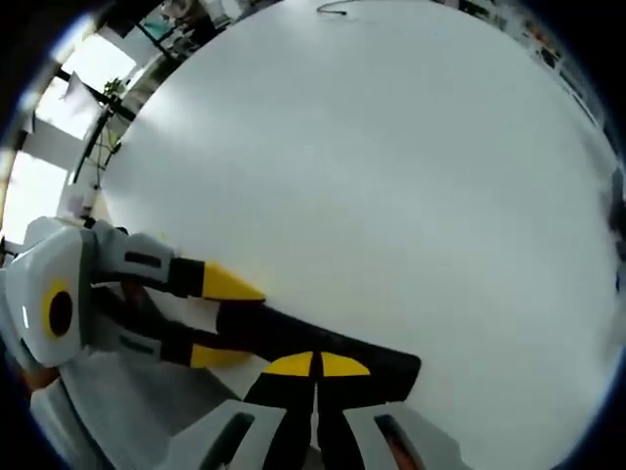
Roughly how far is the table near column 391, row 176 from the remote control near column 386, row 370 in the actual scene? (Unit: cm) 13.6
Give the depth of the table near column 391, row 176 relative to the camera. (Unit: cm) 14.1
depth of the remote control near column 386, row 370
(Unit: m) 0.111
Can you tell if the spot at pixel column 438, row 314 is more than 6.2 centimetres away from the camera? Yes
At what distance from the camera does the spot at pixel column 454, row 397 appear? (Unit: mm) 105
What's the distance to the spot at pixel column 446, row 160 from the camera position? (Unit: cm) 13.1
